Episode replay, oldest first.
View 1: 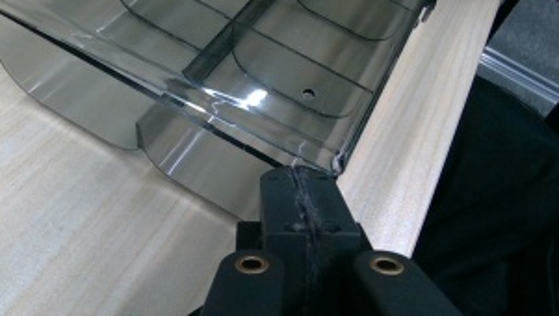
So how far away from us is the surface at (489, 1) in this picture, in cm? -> About 26.2 cm.
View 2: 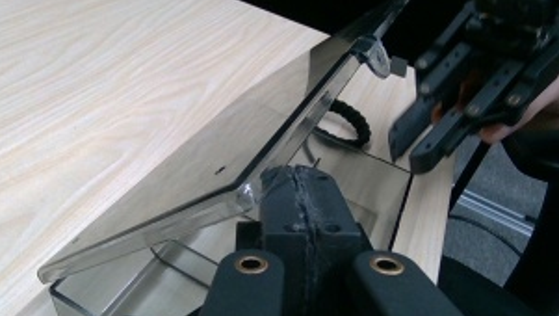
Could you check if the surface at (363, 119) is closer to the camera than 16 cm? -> no
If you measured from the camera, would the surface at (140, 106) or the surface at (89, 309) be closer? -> The surface at (89, 309) is closer.
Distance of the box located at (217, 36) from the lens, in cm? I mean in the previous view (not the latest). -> Its depth is about 19.1 cm.
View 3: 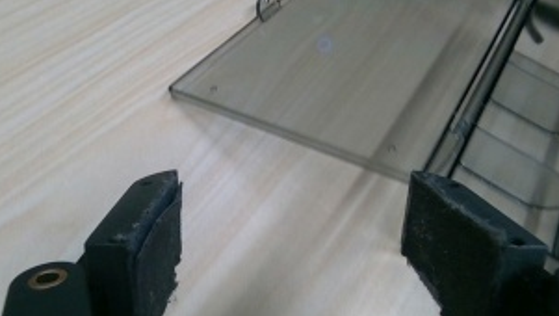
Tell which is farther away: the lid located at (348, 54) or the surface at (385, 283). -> Farther: the lid located at (348, 54)
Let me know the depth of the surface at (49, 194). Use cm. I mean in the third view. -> The camera is 15.9 cm from the surface at (49, 194).
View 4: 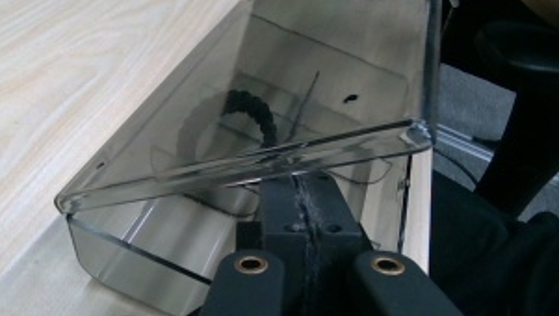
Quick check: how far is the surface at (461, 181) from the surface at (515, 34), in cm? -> 100.0 cm or so.
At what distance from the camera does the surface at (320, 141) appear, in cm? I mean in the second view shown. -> 34.8 cm from the camera.
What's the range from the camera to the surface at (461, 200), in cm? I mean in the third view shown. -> About 8.6 cm.
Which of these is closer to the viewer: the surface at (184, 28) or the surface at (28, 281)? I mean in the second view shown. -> Closer: the surface at (28, 281)
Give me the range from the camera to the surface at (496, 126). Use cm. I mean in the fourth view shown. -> 156.9 cm from the camera.
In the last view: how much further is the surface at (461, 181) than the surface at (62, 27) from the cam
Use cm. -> 103.5 cm.
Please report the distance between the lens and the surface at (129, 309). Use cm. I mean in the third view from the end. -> 20.2 cm or so.
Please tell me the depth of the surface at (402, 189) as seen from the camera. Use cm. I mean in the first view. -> 16.9 cm or so.
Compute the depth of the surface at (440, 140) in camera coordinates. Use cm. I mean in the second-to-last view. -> It's 21.6 cm away.
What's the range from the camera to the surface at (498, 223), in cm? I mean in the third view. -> It's about 7.6 cm away.
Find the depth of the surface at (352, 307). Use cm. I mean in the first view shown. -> That's 7.5 cm.
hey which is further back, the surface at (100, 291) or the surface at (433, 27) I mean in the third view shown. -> Probably the surface at (433, 27).
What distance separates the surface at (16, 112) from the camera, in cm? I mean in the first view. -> I'd say 14.9 cm.
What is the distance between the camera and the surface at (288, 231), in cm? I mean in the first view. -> It's about 7.9 cm away.
